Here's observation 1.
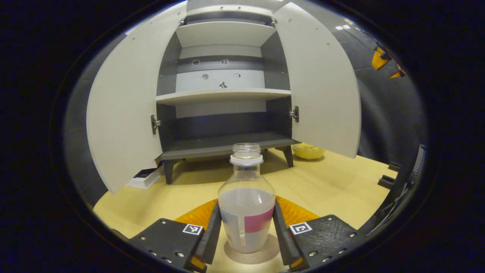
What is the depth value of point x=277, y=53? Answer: approx. 43.0 centimetres
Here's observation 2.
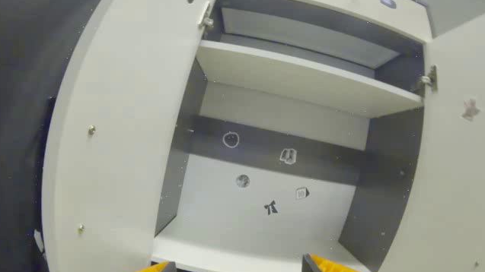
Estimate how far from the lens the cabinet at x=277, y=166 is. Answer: approx. 68.1 centimetres
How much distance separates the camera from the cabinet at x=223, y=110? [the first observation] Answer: approx. 58.8 centimetres
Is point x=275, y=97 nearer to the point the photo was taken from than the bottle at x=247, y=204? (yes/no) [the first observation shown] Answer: no
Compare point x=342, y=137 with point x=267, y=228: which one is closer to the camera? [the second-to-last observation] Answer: point x=267, y=228
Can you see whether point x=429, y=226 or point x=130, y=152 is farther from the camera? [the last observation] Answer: point x=429, y=226
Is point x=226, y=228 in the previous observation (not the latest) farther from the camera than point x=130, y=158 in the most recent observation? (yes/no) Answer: no
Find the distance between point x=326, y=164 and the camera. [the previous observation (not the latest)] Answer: approx. 42.7 centimetres
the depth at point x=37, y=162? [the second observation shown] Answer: approx. 71.1 centimetres
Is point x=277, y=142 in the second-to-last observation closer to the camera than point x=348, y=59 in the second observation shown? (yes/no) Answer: yes
